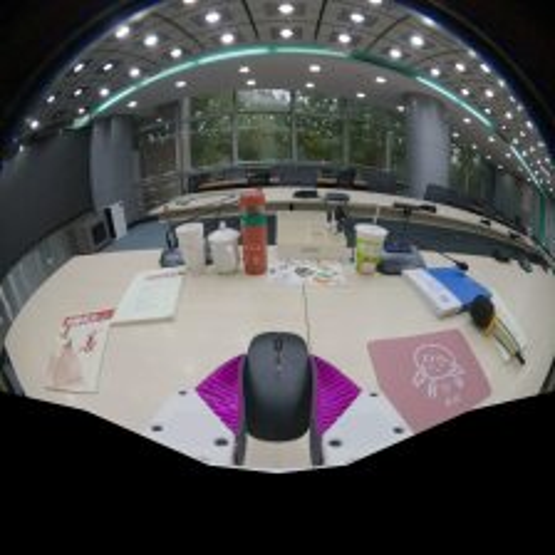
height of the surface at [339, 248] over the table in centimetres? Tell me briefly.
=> Its height is 4.1 centimetres.
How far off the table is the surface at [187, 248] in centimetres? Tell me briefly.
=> Its height is 8.7 centimetres.
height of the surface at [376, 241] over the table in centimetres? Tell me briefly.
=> It's 11.2 centimetres up.
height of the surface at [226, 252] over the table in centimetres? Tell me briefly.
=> It's 7.3 centimetres up.
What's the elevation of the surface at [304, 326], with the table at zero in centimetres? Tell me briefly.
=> It's 0.0 centimetres up.
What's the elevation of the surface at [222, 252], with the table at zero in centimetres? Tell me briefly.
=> Its height is 7.3 centimetres.
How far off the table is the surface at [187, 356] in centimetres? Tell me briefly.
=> It's 0.0 centimetres up.
